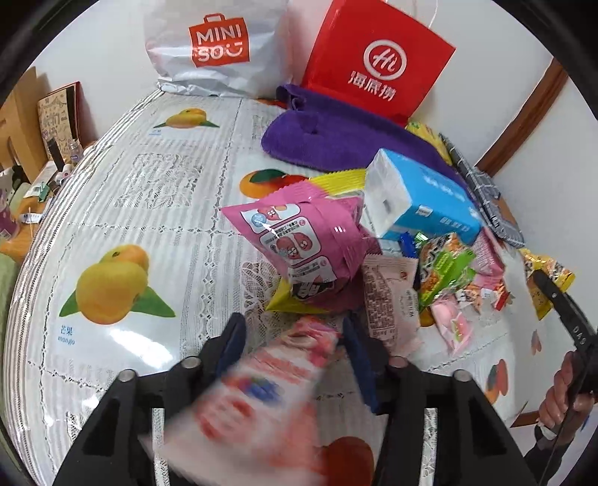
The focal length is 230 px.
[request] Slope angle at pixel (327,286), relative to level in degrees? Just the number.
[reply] 79
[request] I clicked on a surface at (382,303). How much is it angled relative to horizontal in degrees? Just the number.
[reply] 25
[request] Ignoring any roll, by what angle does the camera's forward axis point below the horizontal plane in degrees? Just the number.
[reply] 50
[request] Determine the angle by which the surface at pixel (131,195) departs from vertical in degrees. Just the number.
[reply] 90
